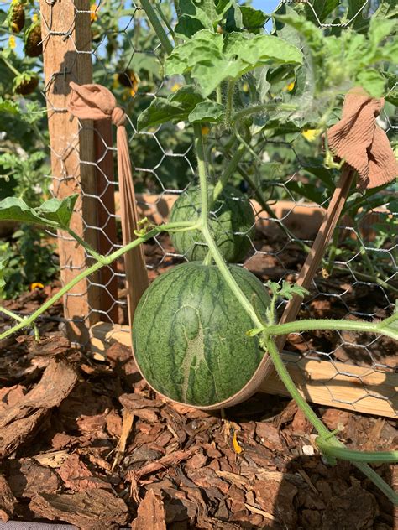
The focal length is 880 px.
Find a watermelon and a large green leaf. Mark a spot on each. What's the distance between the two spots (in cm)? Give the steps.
Watermelon: pixel (196, 334), depth ≈ 118.6 cm
Large green leaf: pixel (227, 56), depth ≈ 98.2 cm
Offset across the image ≈ 32.8 cm
Depth offset = 118.6 − 98.2 = 20.4 cm
Distance = √(offset across the image² + depth offset²) = √(32.8² + 20.4²) = 38.6 cm
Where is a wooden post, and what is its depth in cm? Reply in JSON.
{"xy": [106, 215], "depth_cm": 149.4}
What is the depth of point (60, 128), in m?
1.419
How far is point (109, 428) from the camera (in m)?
1.308
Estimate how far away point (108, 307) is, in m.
1.550
